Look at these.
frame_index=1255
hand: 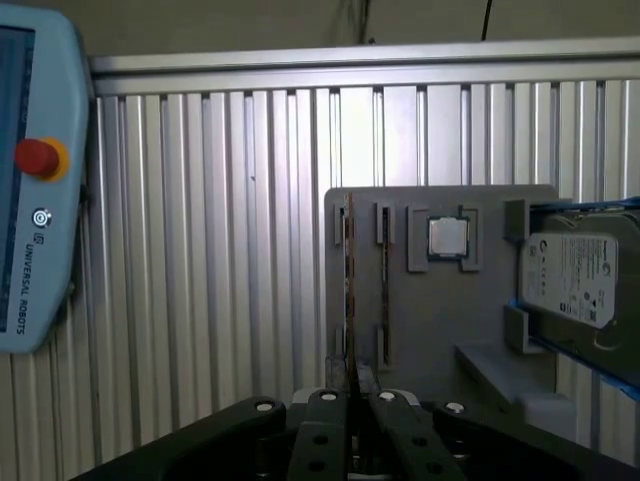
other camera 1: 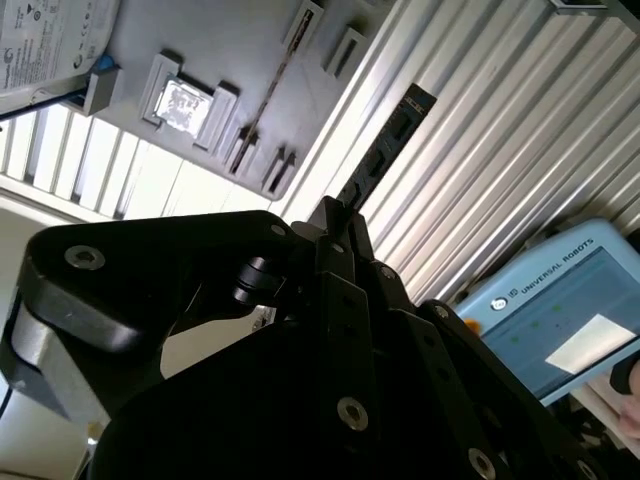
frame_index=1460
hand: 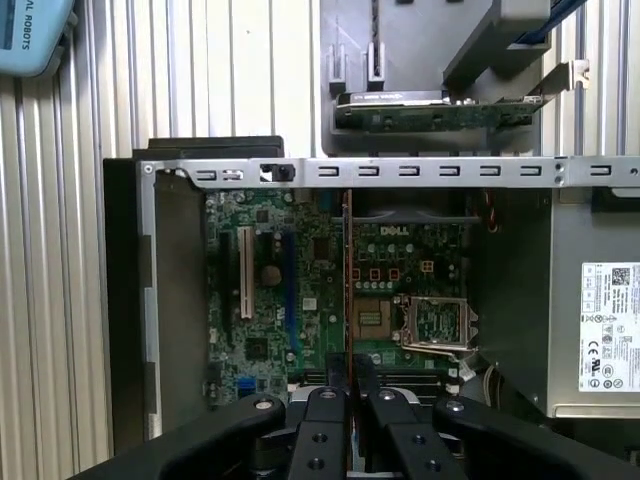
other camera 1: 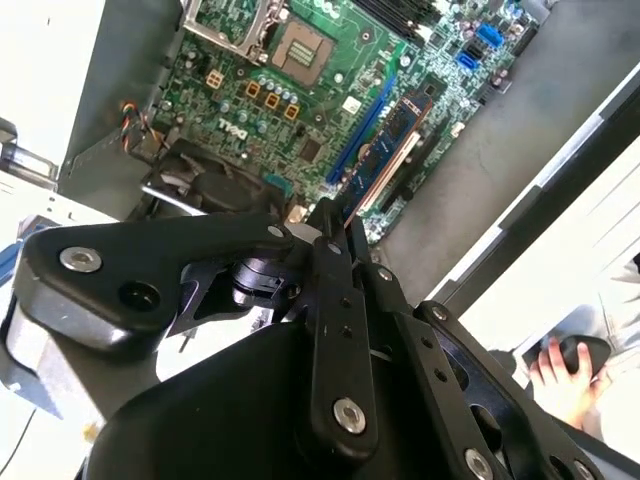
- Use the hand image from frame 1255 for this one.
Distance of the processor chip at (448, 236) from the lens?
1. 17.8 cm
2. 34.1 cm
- 2
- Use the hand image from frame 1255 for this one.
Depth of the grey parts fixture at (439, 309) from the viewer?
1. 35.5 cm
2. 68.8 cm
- 1
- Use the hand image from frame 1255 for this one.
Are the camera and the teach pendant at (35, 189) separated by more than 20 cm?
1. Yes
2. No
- 1
